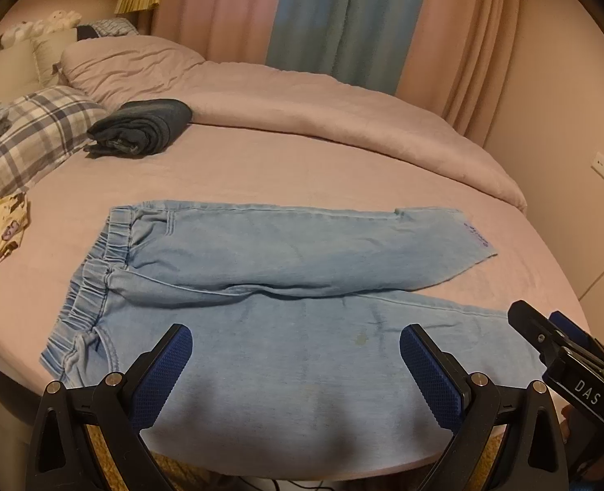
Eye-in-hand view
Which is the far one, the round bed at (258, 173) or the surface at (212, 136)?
surface at (212, 136)
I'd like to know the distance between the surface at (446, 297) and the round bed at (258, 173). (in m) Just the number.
0.380
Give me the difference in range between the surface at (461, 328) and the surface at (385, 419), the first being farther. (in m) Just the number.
0.090
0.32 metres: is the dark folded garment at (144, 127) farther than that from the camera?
Yes.
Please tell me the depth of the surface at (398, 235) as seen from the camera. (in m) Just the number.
0.346
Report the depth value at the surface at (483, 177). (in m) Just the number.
0.681
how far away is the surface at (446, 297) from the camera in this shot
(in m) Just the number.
0.310
